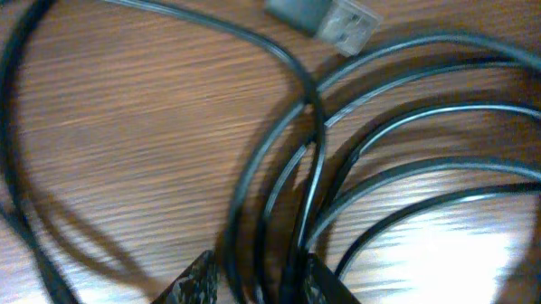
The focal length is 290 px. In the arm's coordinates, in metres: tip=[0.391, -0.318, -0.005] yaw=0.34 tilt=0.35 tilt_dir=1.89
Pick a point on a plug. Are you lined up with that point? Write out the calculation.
Plug: at (339, 22)
Where the gripper would land: (261, 265)
Error right in the image ≈ 0.023 m
Error up in the image ≈ 0.078 m
Image right, in the arm's axes = (cos(yaw), sin(yaw)) = (cos(0.34), sin(0.34)) = (0.943, 0.333)
Image up, in the arm's axes = (-sin(yaw), cos(yaw)) = (-0.333, 0.943)
Move = error right × image right + error up × image up = 0.023 × (0.943, 0.333) + 0.078 × (-0.333, 0.943) = (-0.004, 0.081) m
New position = tip + move = (0.391, -0.318) + (-0.004, 0.081) = (0.387, -0.237) m
Distance to move = √((-0.004)² + 0.081²) = 0.081 m
Lined up (within 0.02 m)? 0.081 ≥ 0.02, so no
